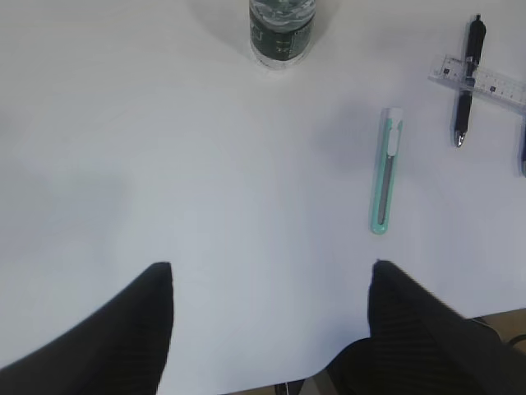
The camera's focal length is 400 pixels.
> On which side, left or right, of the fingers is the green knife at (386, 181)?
I'd say right.
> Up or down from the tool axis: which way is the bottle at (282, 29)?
To aim directly at the bottle at (282, 29), the end effector must shift, in its own frame, up.
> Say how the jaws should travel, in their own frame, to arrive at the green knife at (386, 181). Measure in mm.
Move the gripper 118 mm right, 69 mm down and 275 mm forward.
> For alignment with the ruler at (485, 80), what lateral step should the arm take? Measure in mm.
Roughly 228 mm right for the ruler at (485, 80).
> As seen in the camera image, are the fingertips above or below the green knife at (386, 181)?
The fingertips appear below the green knife at (386, 181) in the camera image.
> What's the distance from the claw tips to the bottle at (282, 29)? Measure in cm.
Close to 27.9 cm.
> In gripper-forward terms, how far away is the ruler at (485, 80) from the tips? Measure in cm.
33.7 cm from the fingertips.
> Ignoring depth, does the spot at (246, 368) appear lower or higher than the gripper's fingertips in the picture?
In the picture, the spot at (246, 368) appears lower than the gripper's fingertips.
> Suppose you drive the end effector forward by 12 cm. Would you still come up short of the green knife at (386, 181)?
yes
